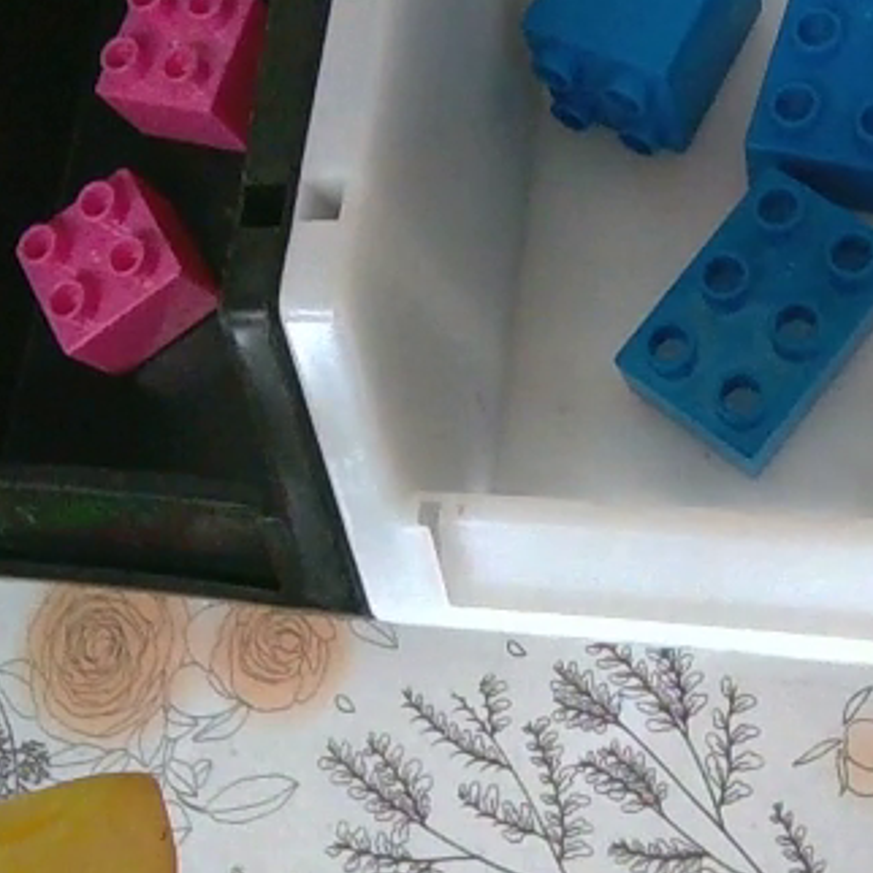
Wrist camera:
If a tool sweeps the dark-blue studded plastic brick @ [860, 52] leftward in the camera image, does the dark-blue studded plastic brick @ [860, 52] get closer to the blue brick @ [643, 12]? Yes.
Which direction should the dark-blue studded plastic brick @ [860, 52] be nudged, right or left, to bring it sideways toward the blue brick @ [643, 12] in the picture? Left.
Cropping away the upper part of the picture bit by bit, which of the dark-blue studded plastic brick @ [860, 52] or the pink brick @ [112, 269] is the last to remain? The pink brick.
Suppose the image is rotated 180 degrees. Which of the pink brick @ [112, 269] or the dark-blue studded plastic brick @ [860, 52] would end up nearer the bottom edge? The dark-blue studded plastic brick.
